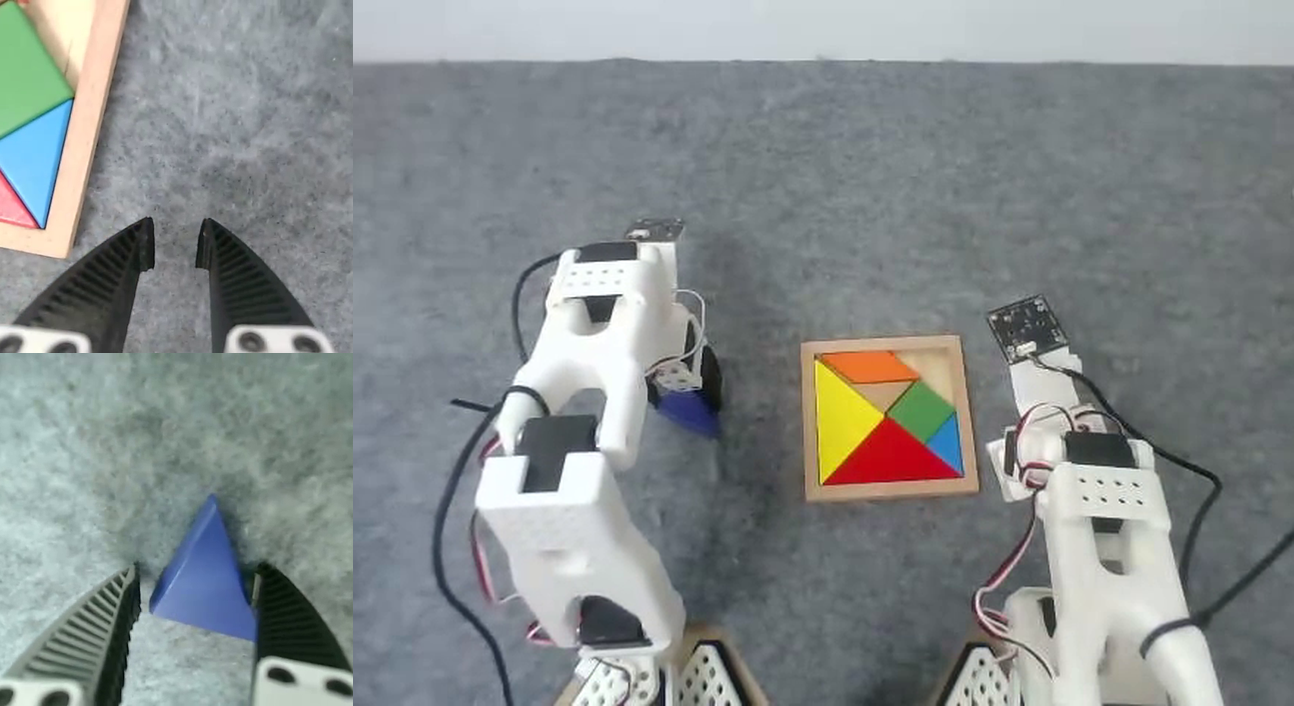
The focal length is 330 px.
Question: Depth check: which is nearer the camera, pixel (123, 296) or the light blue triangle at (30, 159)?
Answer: Pixel (123, 296)

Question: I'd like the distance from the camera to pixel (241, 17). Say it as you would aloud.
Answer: Thirteen centimetres

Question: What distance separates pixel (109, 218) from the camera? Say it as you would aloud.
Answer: Fourteen centimetres

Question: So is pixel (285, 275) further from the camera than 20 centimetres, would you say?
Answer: No

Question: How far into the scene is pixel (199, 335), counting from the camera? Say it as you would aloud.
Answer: Fifteen centimetres

